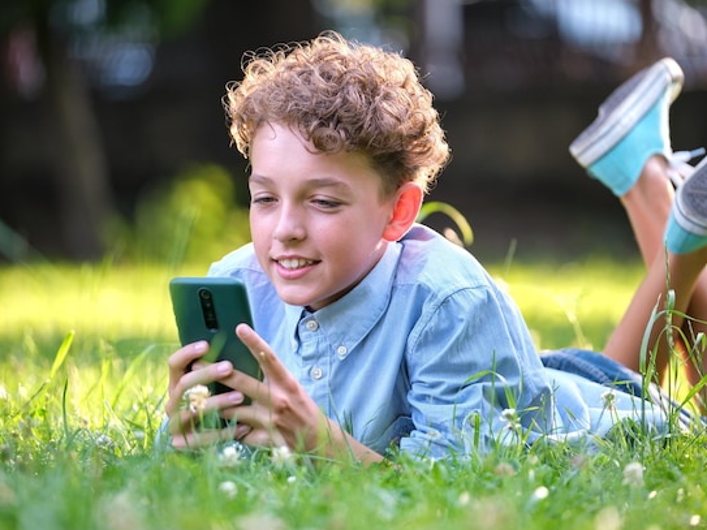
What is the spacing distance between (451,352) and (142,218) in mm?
7331

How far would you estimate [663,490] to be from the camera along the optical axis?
2284 millimetres

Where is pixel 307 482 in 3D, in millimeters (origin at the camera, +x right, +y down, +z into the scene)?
(-83, 398, 2235)

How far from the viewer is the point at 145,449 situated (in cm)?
262

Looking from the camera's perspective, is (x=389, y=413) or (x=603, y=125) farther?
(x=603, y=125)

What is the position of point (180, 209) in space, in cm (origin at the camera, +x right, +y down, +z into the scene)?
(-125, -40, 881)

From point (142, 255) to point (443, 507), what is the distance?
684cm

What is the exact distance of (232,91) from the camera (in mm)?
3082

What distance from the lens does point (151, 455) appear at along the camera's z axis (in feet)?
8.14

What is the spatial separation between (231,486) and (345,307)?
810mm

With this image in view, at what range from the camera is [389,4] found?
70.2 feet

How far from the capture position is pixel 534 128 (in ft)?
39.4

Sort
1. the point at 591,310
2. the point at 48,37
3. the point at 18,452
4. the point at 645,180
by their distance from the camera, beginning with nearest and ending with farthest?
the point at 18,452 < the point at 645,180 < the point at 591,310 < the point at 48,37

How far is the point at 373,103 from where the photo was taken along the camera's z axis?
2748 mm

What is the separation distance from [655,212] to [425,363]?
1428 mm

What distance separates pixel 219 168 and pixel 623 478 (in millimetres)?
8892

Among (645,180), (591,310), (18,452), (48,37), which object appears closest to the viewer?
(18,452)

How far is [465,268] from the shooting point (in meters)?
2.75

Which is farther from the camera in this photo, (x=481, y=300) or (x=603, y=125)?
(x=603, y=125)

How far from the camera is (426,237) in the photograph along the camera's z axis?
3.00 m

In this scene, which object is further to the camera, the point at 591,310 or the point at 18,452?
the point at 591,310

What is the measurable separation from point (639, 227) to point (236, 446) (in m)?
1.79

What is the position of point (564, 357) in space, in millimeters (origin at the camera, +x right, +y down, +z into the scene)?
(583, 256, 3383)
